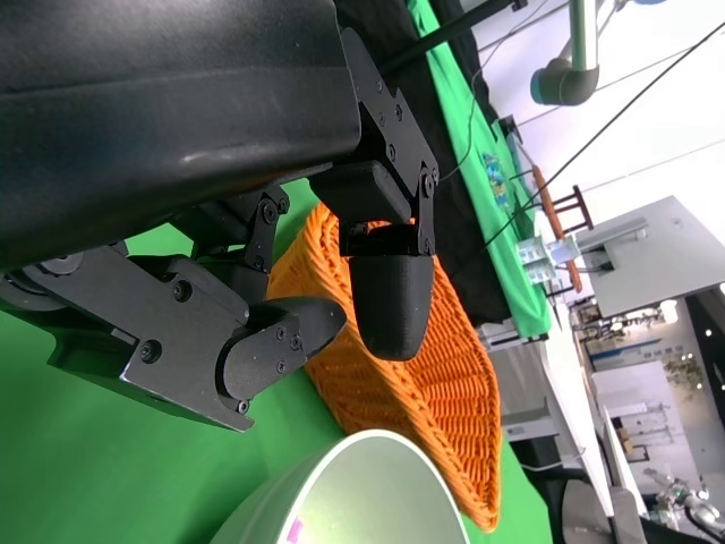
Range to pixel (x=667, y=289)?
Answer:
Around 119.9cm.
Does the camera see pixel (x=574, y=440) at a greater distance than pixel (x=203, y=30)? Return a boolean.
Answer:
True
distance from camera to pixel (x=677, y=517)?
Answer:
Around 198.0cm.
